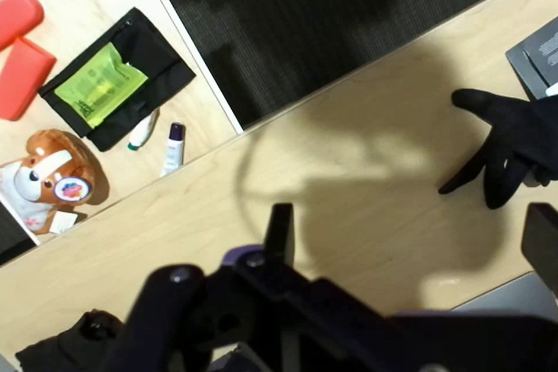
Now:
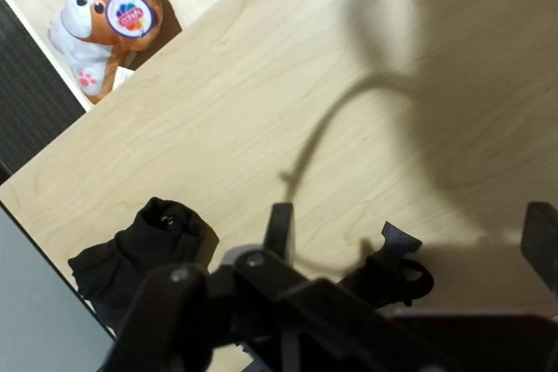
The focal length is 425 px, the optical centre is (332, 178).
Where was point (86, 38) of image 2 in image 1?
[35, 200]
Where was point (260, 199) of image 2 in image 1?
hidden
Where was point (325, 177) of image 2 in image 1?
hidden
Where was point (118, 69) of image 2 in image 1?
[57, 213]
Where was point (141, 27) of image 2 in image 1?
[80, 195]
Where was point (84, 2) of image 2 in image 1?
[36, 178]
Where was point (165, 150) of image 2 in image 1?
[95, 278]
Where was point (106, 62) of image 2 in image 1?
[48, 211]
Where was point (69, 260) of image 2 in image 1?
[16, 354]
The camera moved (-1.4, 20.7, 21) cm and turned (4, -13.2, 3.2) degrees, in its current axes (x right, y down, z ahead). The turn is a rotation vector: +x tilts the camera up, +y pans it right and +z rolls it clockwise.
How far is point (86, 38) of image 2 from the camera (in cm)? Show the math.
Match in image 1: (35, 200)
Lens distortion: small
Without the rotation = (35, 200) rotated by (-4, 13.2, -3.2) degrees = (163, 238)
Disparity in y = 238 - 38 = 200 px
Pixels from centre = 238 - 178 = 60 px
Depth = (focal length * move down - pixels from centre * move ahead) / disparity = (425 * 20.7 - 60 * 21) / 200 = (8797.5 - 1260) / 200 = 7537.5 / 200 = 37.7 cm
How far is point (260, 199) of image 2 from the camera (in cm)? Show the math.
Match in image 1: hidden, so can't triangulate
Estimated depth ≈ 38.3 cm
